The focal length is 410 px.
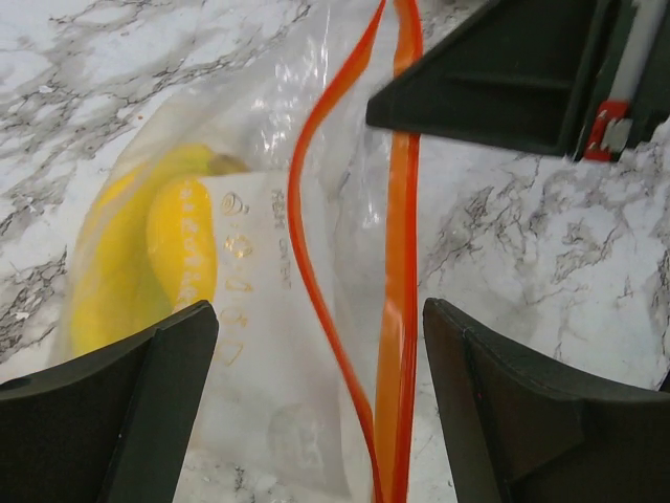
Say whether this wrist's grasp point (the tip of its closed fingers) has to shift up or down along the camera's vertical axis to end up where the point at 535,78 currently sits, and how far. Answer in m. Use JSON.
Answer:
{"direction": "up", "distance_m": 0.083}

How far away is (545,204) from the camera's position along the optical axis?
0.376m

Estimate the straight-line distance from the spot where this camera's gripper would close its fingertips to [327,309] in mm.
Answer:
174

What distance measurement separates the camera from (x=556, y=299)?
34.5cm

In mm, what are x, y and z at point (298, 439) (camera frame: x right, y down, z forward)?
(-28, 128, 288)

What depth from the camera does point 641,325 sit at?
34.5 centimetres

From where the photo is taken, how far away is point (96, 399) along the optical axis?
7.5cm

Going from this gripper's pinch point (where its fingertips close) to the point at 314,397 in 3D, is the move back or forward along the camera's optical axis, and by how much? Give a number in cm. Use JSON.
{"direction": "forward", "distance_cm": 15.0}

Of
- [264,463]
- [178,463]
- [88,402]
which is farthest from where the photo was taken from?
[264,463]

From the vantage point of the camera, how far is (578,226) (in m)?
0.371

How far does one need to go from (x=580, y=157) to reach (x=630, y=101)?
0.021 meters

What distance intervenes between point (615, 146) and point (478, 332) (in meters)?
0.080

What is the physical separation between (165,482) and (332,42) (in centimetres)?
41.7

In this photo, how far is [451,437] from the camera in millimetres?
117

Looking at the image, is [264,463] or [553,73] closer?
[553,73]

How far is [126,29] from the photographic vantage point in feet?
1.293

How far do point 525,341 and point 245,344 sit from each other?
22.1cm

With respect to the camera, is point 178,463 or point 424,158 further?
point 424,158

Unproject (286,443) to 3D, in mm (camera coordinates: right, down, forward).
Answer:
(-37, 131, 286)

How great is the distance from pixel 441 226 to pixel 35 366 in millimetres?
328

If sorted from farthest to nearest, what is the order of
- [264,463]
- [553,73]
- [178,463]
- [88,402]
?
[264,463]
[553,73]
[178,463]
[88,402]

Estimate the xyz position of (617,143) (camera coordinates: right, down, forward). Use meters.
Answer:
(0.090, -0.037, 0.131)

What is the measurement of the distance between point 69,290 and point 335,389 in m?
0.213

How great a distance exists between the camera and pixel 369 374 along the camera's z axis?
30.8 cm

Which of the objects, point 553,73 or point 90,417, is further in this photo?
point 553,73

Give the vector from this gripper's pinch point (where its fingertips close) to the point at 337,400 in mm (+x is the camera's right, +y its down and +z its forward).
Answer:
(6, 86, 150)

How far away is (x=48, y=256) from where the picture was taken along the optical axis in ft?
1.027
